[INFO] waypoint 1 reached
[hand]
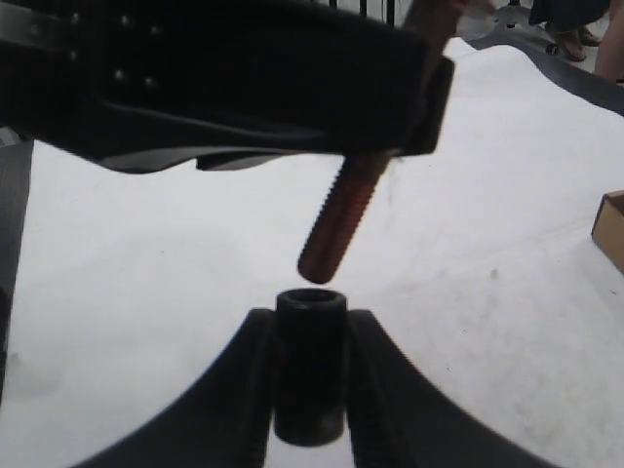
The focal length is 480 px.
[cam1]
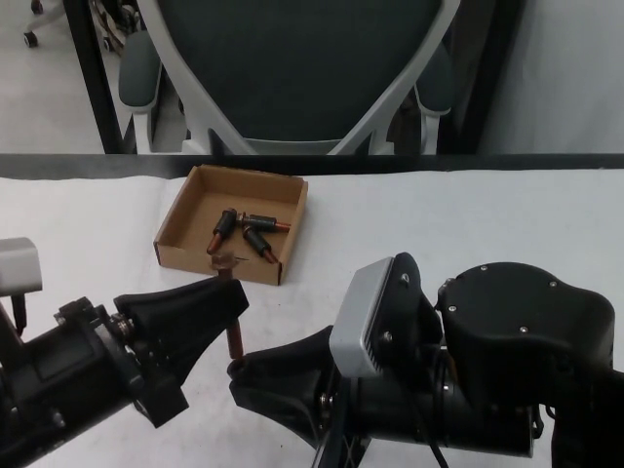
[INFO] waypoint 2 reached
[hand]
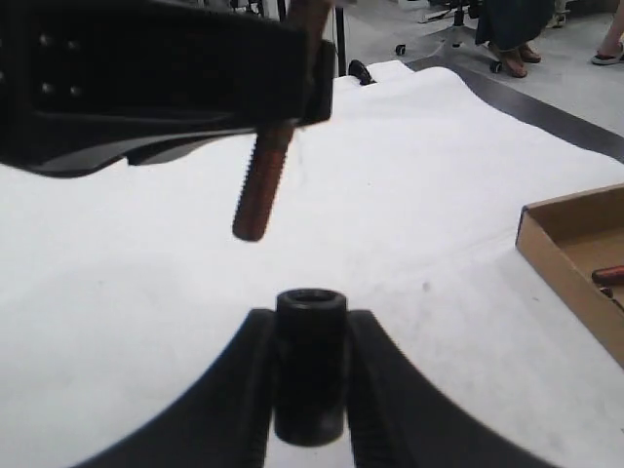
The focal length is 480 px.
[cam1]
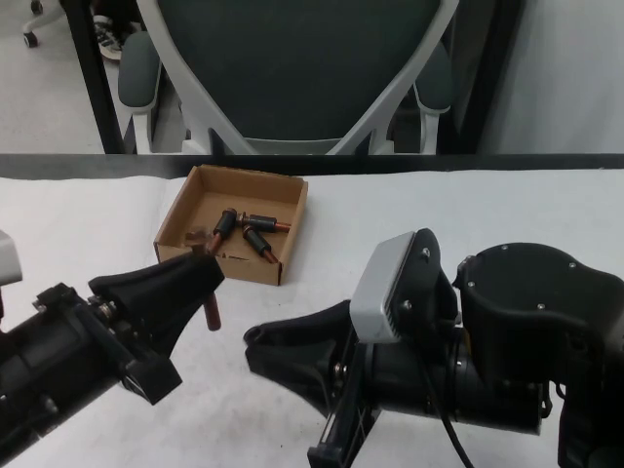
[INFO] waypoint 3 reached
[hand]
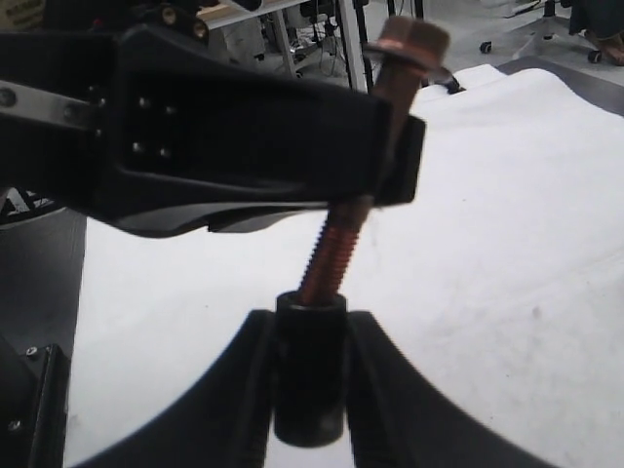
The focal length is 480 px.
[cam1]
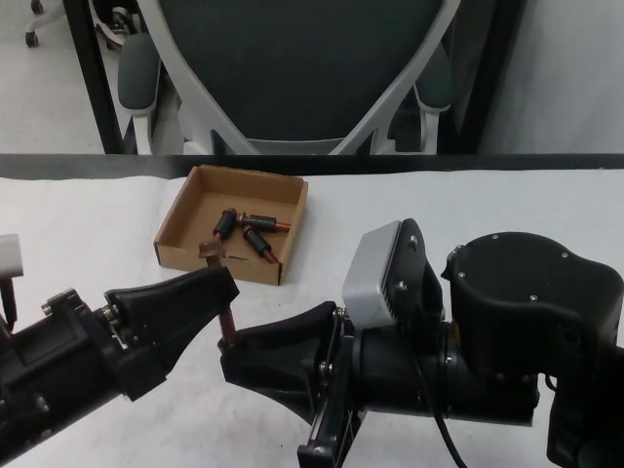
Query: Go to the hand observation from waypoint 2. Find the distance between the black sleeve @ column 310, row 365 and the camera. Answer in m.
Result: approximately 0.105 m
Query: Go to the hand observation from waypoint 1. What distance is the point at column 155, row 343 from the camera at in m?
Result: approximately 0.328 m
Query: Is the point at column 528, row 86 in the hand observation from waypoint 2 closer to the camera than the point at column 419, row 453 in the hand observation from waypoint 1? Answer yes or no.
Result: no
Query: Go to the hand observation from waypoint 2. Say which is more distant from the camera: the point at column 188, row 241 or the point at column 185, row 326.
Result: the point at column 188, row 241
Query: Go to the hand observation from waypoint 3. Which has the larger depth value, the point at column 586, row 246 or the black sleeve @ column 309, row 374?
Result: the point at column 586, row 246
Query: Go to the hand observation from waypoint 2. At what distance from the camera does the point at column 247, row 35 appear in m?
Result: approximately 0.110 m
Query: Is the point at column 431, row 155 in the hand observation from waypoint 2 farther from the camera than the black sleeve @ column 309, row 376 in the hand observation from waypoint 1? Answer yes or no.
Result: yes
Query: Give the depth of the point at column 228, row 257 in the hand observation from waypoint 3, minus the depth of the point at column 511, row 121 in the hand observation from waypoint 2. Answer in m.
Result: -0.099 m
